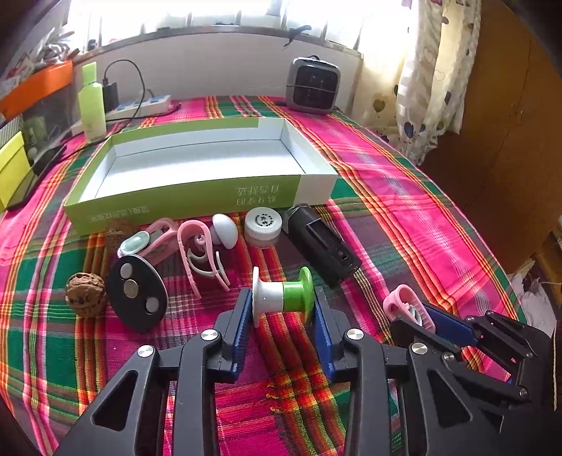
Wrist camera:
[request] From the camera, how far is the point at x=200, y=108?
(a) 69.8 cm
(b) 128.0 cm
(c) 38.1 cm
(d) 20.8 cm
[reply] c
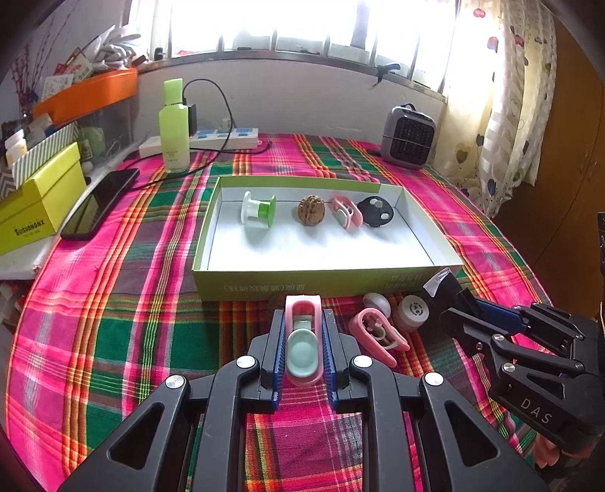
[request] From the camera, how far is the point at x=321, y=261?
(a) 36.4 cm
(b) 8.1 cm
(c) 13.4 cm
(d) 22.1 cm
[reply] d
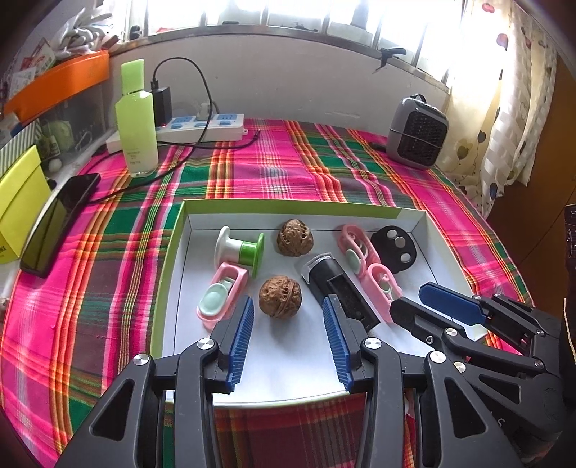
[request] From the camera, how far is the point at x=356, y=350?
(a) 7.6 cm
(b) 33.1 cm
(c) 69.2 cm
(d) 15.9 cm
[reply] a
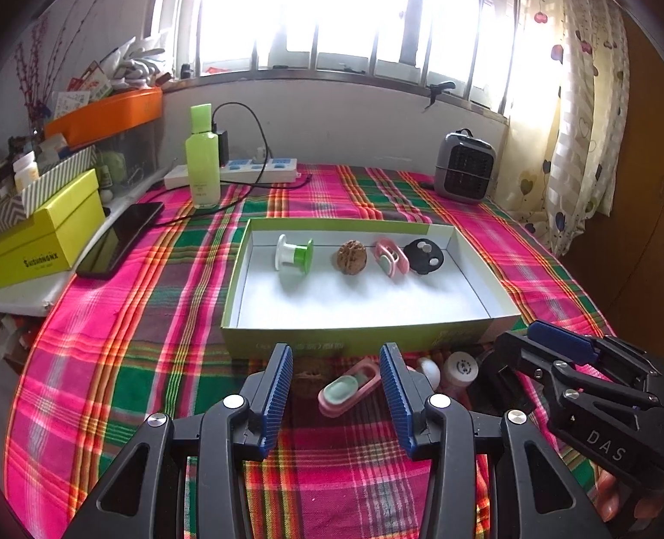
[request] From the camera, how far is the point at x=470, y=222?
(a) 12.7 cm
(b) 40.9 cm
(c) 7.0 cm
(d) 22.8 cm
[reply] b
